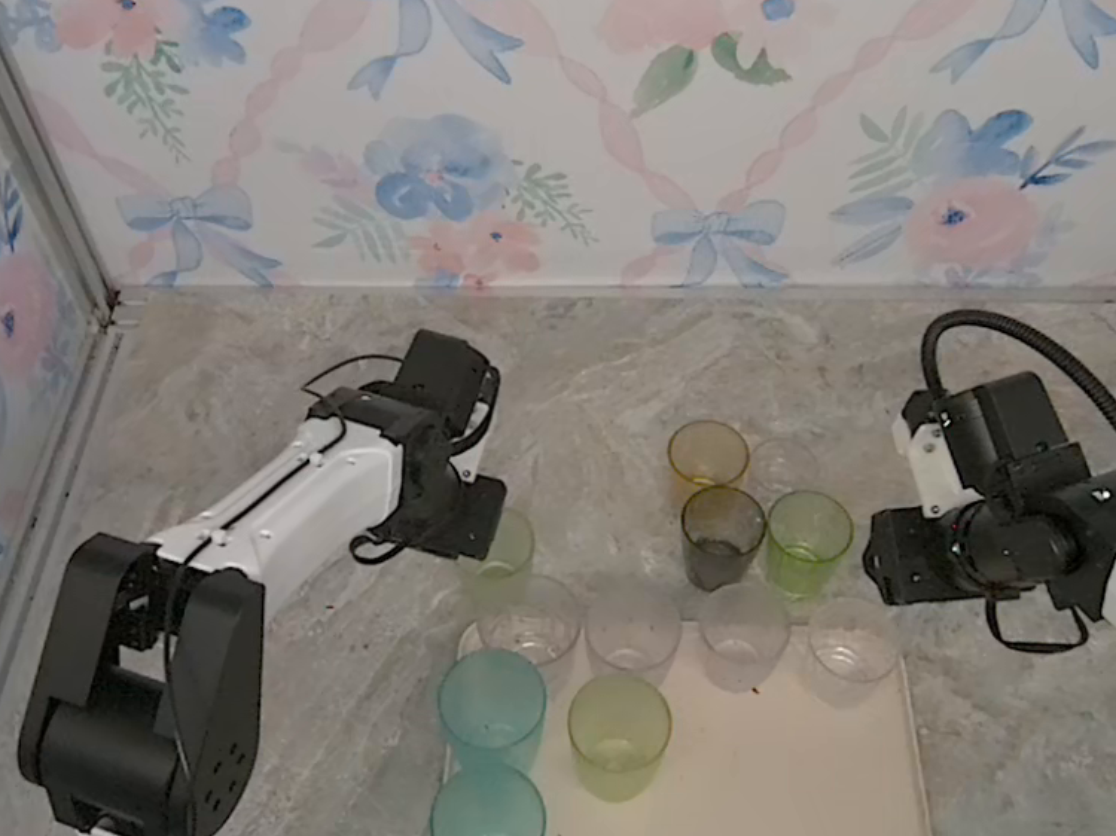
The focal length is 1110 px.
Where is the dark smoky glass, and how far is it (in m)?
(723, 525), 1.008 m
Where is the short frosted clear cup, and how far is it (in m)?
(744, 634), 0.971 m
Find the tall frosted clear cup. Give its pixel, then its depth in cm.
(634, 624), 93.6 cm
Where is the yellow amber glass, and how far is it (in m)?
(707, 452), 1.025 m
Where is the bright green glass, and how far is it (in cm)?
(801, 534), 104.4 cm
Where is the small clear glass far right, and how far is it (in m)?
(850, 644), 0.947 m
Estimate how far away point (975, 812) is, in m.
0.880
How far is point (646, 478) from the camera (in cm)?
109.0
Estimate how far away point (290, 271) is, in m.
1.277
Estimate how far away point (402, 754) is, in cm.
90.9
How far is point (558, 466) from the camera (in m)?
1.099
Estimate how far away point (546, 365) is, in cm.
119.0
